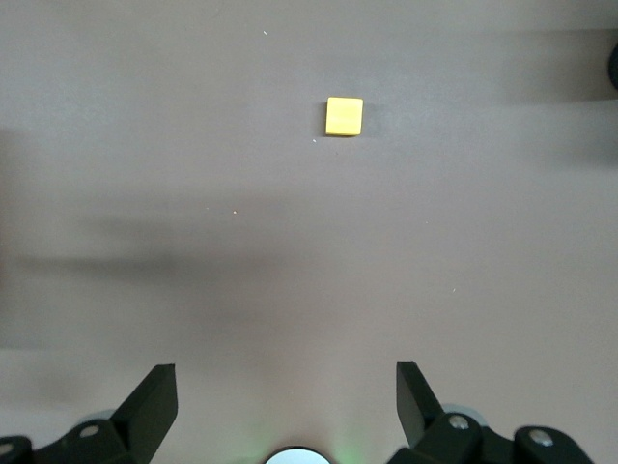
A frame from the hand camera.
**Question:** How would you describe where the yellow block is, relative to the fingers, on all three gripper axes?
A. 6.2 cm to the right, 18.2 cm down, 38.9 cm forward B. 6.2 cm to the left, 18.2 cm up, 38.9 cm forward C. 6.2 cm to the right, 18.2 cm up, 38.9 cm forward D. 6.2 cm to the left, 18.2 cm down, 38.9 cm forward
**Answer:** C. 6.2 cm to the right, 18.2 cm up, 38.9 cm forward

